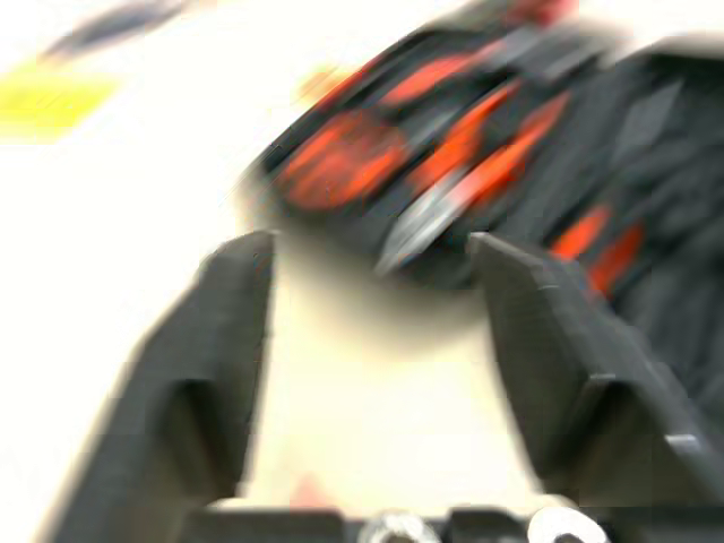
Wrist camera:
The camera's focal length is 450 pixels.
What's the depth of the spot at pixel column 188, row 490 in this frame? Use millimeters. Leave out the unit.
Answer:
68
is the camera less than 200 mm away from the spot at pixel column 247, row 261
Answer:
yes
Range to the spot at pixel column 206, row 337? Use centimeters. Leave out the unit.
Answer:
6.2
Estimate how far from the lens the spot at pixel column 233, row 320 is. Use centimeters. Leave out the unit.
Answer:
6.5
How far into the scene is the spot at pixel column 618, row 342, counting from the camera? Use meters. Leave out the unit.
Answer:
0.062
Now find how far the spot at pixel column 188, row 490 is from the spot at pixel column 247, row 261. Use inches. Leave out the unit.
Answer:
1.5
